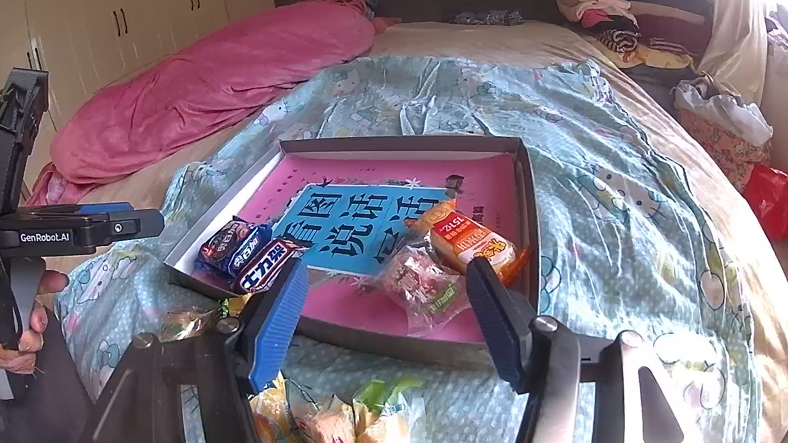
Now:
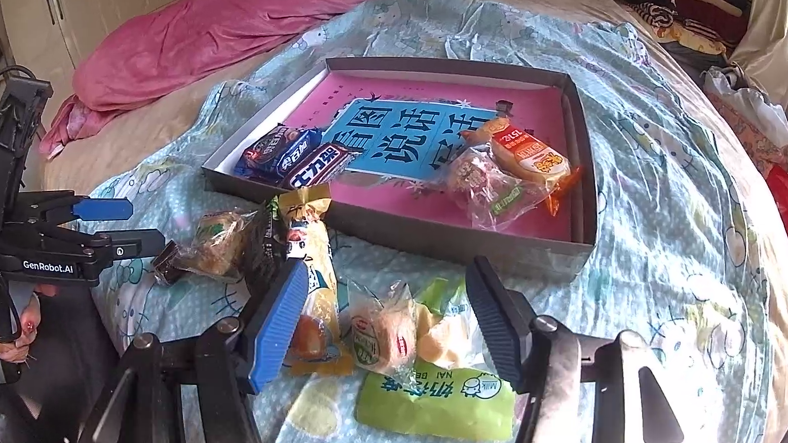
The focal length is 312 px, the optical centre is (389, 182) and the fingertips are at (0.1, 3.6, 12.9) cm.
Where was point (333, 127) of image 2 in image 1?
[285, 218]
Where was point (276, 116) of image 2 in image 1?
[231, 208]
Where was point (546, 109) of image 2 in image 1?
[498, 180]
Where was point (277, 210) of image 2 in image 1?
[227, 314]
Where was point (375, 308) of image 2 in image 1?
[310, 412]
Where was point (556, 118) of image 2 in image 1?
[508, 189]
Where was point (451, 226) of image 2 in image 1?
[384, 333]
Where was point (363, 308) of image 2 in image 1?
[302, 411]
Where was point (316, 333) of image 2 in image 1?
[267, 429]
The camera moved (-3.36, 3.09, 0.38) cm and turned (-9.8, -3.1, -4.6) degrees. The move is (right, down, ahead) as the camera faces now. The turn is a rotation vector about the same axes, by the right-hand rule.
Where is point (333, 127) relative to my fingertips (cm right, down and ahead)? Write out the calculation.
Match in image 1: (285, 218)
Lens distortion: too large to triangulate
Estimated depth ≈ 30.9 cm
Right of the camera ≈ -5.7 cm
Down from the camera ≈ -5.6 cm
From the fingertips = (right, down, depth) - fingertips = (-5.7, -5.6, 30.9) - (0.1, 3.6, 12.9) = (-5.8, -9.2, 18.0) cm
If I closed now, would that point be between the fingertips? no
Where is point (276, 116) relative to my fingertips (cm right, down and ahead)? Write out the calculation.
Match in image 1: (231, 208)
Lens distortion: too large to triangulate
Estimated depth ≈ 32.2 cm
Right of the camera ≈ -12.4 cm
Down from the camera ≈ -7.2 cm
From the fingertips = (right, down, depth) - fingertips = (-12.4, -7.2, 32.2) - (0.1, 3.6, 12.9) = (-12.5, -10.8, 19.3) cm
If I closed now, would that point be between the fingertips? no
